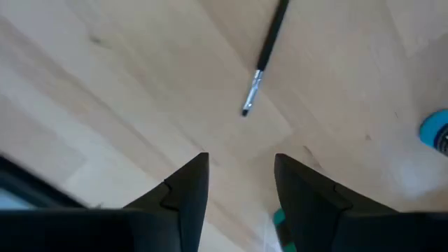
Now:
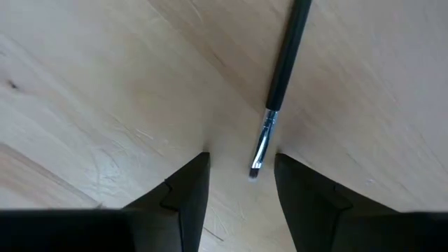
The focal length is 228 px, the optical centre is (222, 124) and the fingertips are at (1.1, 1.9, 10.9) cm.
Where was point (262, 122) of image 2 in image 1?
[252, 79]
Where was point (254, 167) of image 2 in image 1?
[245, 108]
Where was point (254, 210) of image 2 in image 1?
[243, 137]
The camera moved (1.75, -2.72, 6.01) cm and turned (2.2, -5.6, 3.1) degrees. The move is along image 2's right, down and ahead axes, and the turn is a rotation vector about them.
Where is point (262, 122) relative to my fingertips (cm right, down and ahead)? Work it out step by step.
Same point in image 1: (252, 79)
Lens distortion: small
Without the rotation = (252, 79) rotated by (-2.2, 5.6, -3.1) degrees = (272, 85)
Parallax in y = 85 - 122 = -37 px
Pixels from centre = 85 - 124 = -39 px
Depth = (focal length * move down - pixels from centre * move ahead) / parallax = (228 * (-2.72) - (-39) * 6.01) / (-37) = (-620.16 - (-234.39)) / (-37) = -385.77 / (-37) = 10.4 cm
Right of the camera = (x - centre x) * depth / focal length = (262 - 222) * 10.4 / 228 = 1.8 cm
Down from the camera = (y - centre y) * depth / focal length = (122 - 124) * 10.4 / 228 = -0.1 cm
From the fingertips = (right, down, depth) - fingertips = (1.8, -0.1, 10.4) - (1.1, 1.9, 10.9) = (0.7, -2.0, -0.5) cm
Between the fingers? no
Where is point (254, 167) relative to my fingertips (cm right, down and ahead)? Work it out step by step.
Same point in image 1: (245, 108)
Lens distortion: small
Without the rotation = (245, 108) rotated by (-2.2, 5.6, -3.1) degrees = (267, 115)
Parallax in y = 115 - 167 = -52 px
Pixels from centre = 115 - 124 = -9 px
Depth = (focal length * move down - pixels from centre * move ahead) / parallax = (228 * (-2.72) - (-9) * 6.01) / (-52) = (-620.16 - (-54.09)) / (-52) = -566.07 / (-52) = 10.9 cm
Right of the camera = (x - centre x) * depth / focal length = (254 - 222) * 10.9 / 228 = 1.5 cm
Down from the camera = (y - centre y) * depth / focal length = (167 - 124) * 10.9 / 228 = 2.1 cm
From the fingertips = (right, down, depth) - fingertips = (1.5, 2.1, 10.9) - (1.1, 1.9, 10.9) = (0.4, 0.2, 0.0) cm
Between the fingers? yes
